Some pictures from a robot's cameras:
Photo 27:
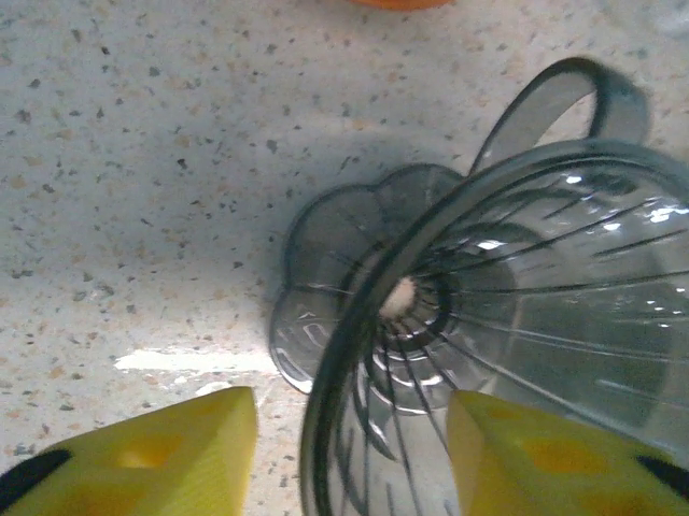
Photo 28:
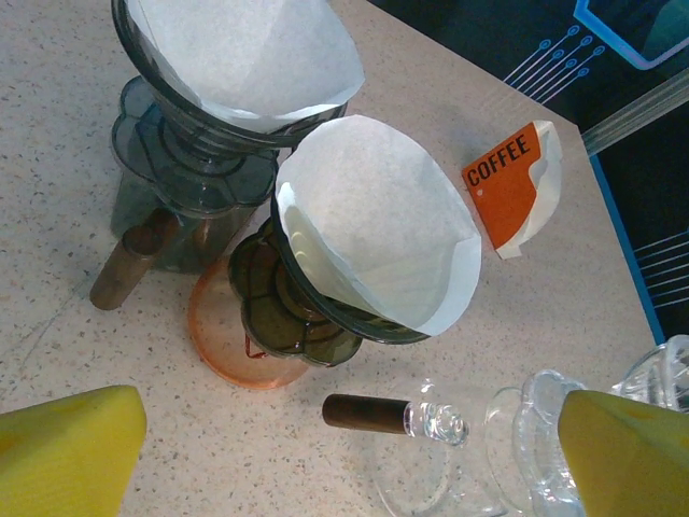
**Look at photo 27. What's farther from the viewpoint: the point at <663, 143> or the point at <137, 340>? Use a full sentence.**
Between the point at <663, 143> and the point at <137, 340>, the more distant from the lens is the point at <663, 143>.

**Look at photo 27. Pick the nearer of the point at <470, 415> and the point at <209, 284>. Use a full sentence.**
Of the two, the point at <470, 415> and the point at <209, 284>, the one nearest the camera is the point at <470, 415>.

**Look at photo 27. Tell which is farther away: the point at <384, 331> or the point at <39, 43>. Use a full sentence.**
Given the point at <384, 331> and the point at <39, 43>, the farther one from the lens is the point at <384, 331>.

